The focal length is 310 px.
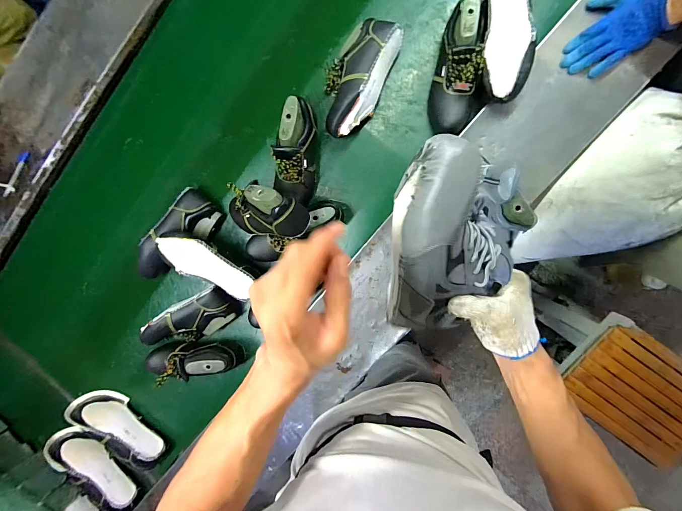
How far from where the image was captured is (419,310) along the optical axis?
1.221 feet

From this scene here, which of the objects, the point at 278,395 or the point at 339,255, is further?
the point at 278,395

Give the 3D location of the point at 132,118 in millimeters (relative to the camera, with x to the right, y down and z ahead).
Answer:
(-557, -367, 831)

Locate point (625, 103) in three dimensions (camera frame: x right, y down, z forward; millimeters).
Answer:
(609, -327, 666)

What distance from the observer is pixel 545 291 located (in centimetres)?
127.5

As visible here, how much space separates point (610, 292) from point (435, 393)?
39.60 inches

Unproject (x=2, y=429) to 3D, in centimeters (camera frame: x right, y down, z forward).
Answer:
(-109.8, 56.6, 100.7)

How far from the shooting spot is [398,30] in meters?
0.68

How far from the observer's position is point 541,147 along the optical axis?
70.2 centimetres

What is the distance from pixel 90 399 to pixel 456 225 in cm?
117.9

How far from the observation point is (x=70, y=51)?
2.614ft

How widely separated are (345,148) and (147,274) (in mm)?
624

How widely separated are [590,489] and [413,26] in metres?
0.90

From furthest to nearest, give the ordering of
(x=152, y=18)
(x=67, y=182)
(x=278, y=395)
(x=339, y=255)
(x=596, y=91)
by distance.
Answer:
1. (x=67, y=182)
2. (x=152, y=18)
3. (x=596, y=91)
4. (x=278, y=395)
5. (x=339, y=255)

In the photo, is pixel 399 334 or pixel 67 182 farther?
pixel 67 182

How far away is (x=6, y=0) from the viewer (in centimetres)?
114.4

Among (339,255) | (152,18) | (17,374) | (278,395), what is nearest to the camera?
(339,255)

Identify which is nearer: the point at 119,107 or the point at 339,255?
the point at 339,255

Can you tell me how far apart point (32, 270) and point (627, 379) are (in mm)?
1753

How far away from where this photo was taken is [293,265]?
0.807ft

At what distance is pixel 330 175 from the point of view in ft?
2.63

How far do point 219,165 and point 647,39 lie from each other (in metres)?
1.00

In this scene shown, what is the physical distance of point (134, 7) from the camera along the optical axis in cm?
85.7
